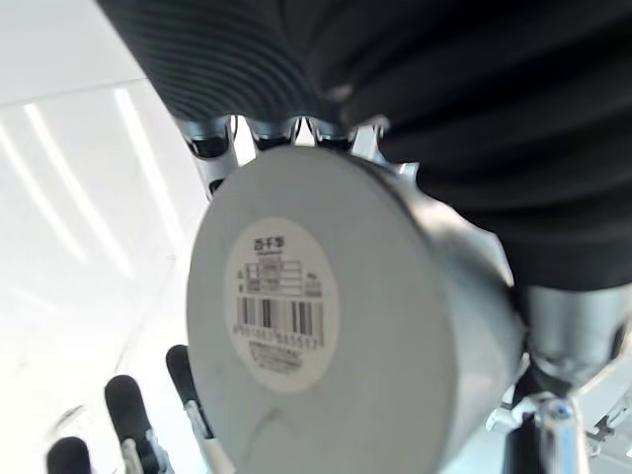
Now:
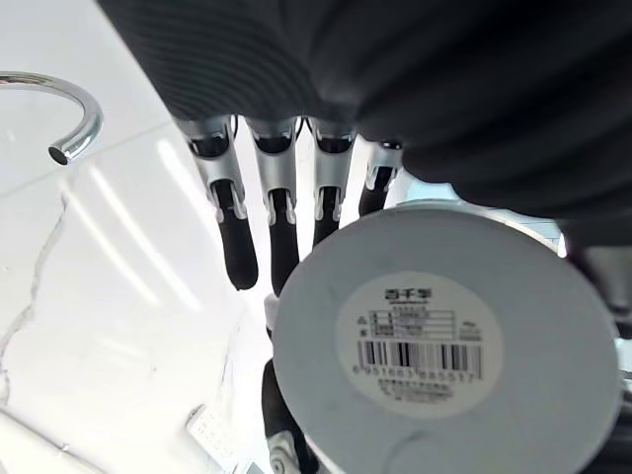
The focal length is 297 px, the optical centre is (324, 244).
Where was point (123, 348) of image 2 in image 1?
out of view
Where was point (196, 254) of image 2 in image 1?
[96, 245]
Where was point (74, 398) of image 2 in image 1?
out of view
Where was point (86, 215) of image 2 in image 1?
out of view
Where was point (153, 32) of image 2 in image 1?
on the gripper
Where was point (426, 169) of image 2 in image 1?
on the gripper
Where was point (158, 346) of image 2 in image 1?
[31, 342]
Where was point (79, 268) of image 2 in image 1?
out of view
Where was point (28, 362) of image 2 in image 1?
out of view
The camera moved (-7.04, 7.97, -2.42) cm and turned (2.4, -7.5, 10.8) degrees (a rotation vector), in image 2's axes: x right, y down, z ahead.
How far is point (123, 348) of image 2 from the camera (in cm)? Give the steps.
Same point in image 1: out of view, so can't triangulate
Depth by eye ≈ 53.4 cm
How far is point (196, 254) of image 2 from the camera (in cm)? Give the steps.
Same point in image 1: (96, 245)
Lens distortion: small
Without the rotation = (96, 245) rotated by (-2.4, 7.5, -10.8) degrees = (156, 293)
Shift in x = 156 - 196 = -40 px
Pixels from centre = 156 - 324 = -168 px
Depth = (focal length · move right - pixels from centre · move ahead) / shift = (297 · (-7.04) - (-168) · (-2.42)) / (-40) = (-2090.88 - 406.56) / (-40) = -2497.44 / (-40) = 62.4 cm
